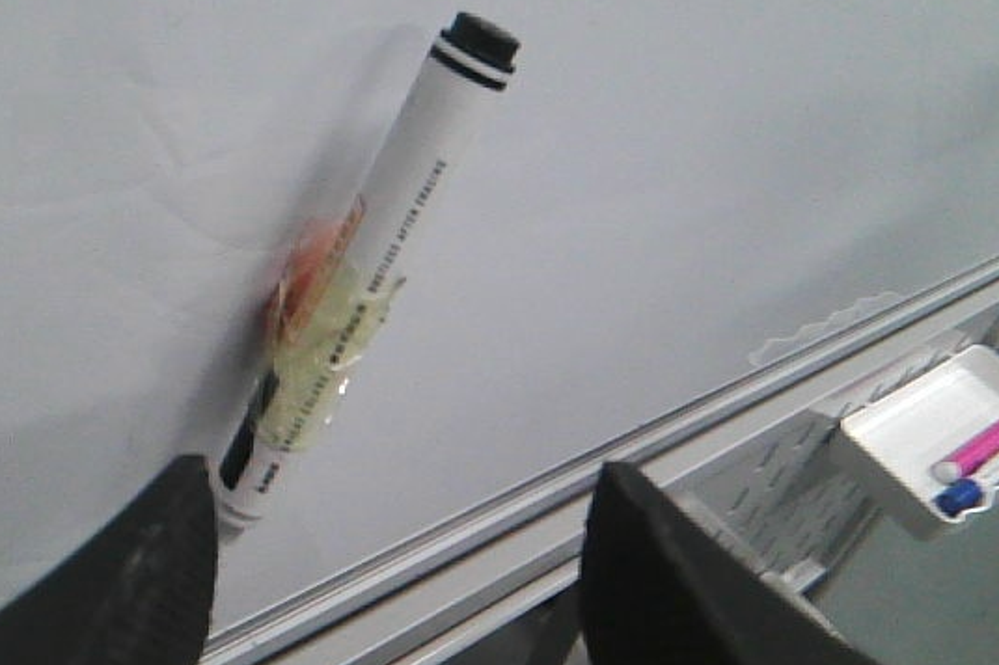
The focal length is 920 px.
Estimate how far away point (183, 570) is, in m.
0.093
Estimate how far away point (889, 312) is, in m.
0.496
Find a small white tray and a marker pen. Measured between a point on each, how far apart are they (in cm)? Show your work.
Small white tray: at (888, 446), depth ~ 52.5 cm
Marker pen: at (342, 278), depth ~ 18.6 cm
Gap across the image ~ 30.3 cm
Depth gap = 52.5 - 18.6 = 33.9 cm
Total distance = sqrt(gap across the image**2 + depth gap**2) = sqrt(30.3**2 + 33.9**2) = 45.5 cm
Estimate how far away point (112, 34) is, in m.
0.141
